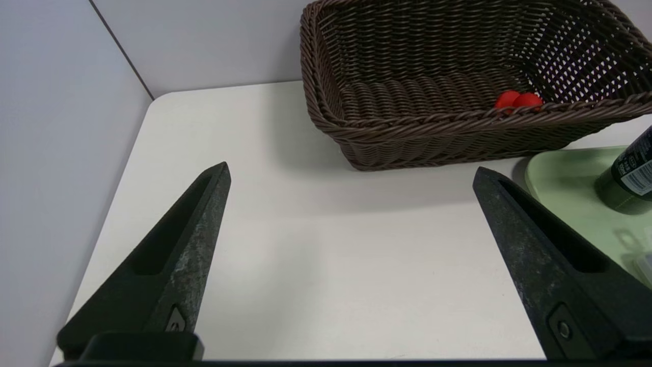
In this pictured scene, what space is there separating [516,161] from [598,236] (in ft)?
0.320

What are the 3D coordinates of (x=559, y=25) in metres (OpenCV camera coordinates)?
(0.256, -0.168, 0.352)

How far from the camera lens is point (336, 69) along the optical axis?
1.275 ft

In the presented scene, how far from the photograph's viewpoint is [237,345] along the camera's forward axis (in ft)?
0.858

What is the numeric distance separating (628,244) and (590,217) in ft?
0.110

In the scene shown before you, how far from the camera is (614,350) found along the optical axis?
62 mm

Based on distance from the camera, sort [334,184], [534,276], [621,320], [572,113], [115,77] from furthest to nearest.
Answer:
1. [115,77]
2. [334,184]
3. [572,113]
4. [534,276]
5. [621,320]

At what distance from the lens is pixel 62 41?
309mm

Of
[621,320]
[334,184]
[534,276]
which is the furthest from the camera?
[334,184]

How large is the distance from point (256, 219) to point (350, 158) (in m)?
0.113

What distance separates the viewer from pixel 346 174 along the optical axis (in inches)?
13.73

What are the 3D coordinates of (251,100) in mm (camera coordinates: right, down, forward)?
(-93, -105, 429)

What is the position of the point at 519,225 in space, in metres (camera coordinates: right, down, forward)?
(0.055, 0.012, 0.091)

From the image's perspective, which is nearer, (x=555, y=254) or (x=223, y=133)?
(x=555, y=254)

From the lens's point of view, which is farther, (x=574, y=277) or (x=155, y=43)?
(x=155, y=43)

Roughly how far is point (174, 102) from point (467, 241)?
0.393 m

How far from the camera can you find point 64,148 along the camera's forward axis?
0.304 meters

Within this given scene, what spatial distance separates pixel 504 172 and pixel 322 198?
188mm

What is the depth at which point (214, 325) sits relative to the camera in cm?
27.2

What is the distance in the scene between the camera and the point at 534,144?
1.036 ft

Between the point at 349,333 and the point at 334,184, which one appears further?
the point at 334,184

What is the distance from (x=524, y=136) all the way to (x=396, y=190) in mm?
126

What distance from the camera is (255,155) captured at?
1.224 ft
